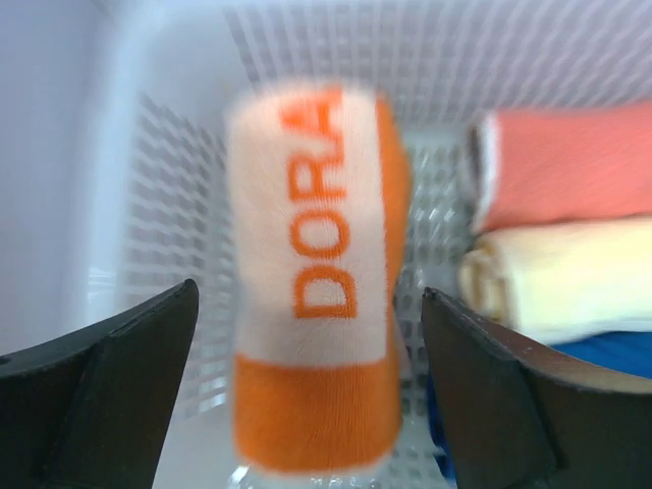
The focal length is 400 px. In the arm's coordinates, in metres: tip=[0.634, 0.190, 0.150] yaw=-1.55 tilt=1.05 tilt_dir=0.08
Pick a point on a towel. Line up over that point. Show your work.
Towel: pixel (320, 183)
Where the gripper would land: (317, 297)
Gap right in the image ≈ 0.001 m
Gap up in the image ≈ 0.050 m
Image right, in the arm's axes = (cos(yaw), sin(yaw)) = (cos(-1.55), sin(-1.55)) = (0.021, -1.000)
Image up, in the arm's axes = (-sin(yaw), cos(yaw)) = (1.000, 0.021)
Move = gap right × image right + gap up × image up = 0.001 × (0.021, -1.000) + 0.050 × (1.000, 0.021) = (0.050, 0.000) m
New position = tip + move = (0.634, 0.190) + (0.050, 0.000) = (0.684, 0.190) m
Length of the move = √(0.050² + 0.000²) = 0.050 m
Lined up before the move (within 0.02 m)? 0.050 ≥ 0.02, so no
